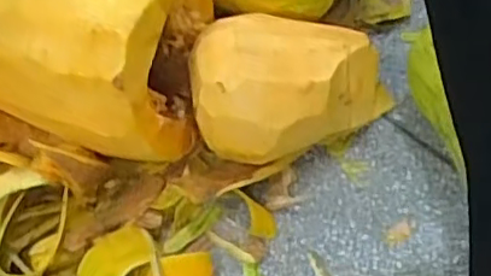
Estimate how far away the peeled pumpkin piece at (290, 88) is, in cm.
70.2
